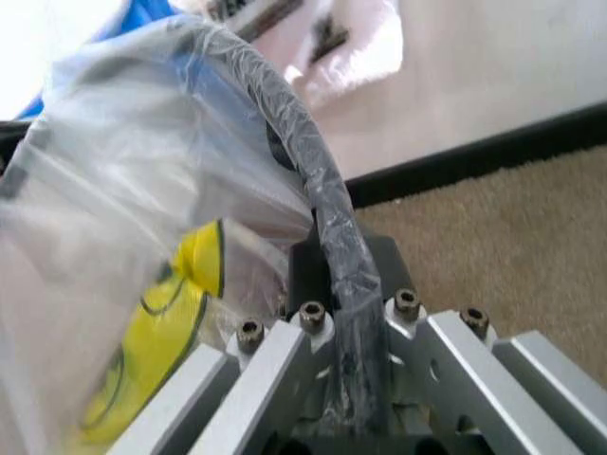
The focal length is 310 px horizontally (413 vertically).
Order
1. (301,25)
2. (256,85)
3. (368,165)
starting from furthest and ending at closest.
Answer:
(368,165)
(301,25)
(256,85)

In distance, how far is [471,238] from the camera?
0.426 meters

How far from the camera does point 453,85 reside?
0.393 meters

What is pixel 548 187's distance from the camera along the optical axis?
41.1 cm

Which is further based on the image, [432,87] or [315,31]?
[432,87]

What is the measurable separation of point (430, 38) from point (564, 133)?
0.214 m

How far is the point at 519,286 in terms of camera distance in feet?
1.220

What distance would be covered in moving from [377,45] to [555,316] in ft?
0.981

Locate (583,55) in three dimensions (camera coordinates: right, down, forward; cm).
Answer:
(32.6, -15.1, 35.1)

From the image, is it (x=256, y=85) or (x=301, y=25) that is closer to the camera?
(x=256, y=85)

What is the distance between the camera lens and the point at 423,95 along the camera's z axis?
15.97 inches

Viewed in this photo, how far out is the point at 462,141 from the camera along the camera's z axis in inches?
17.17

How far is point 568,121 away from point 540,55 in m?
0.092

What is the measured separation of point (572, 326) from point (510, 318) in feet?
0.182

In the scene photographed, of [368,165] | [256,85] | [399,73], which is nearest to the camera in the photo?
[256,85]

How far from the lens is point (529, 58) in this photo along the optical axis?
0.360 meters

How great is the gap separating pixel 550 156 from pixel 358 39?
0.314 meters

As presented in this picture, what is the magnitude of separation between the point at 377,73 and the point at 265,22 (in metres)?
0.126

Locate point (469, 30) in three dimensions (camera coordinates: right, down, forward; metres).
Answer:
(0.195, -0.174, 0.354)

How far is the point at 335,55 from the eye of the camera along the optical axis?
13.14 inches

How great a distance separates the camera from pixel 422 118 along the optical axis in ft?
1.394

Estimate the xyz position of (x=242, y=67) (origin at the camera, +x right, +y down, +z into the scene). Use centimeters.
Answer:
(-2.6, -5.4, 13.7)
